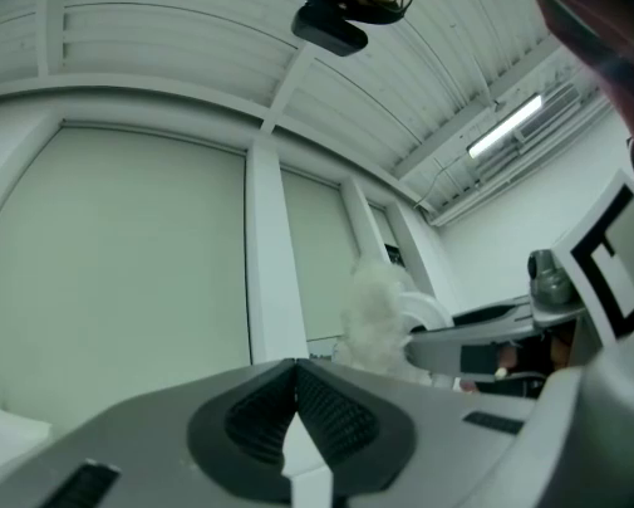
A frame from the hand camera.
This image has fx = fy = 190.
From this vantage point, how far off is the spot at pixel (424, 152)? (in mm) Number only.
1801
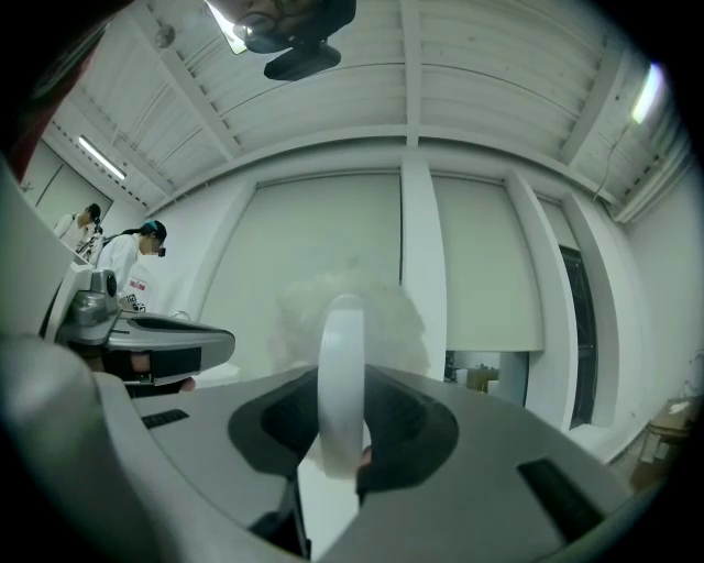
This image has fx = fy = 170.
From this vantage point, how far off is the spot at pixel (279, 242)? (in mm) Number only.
1319
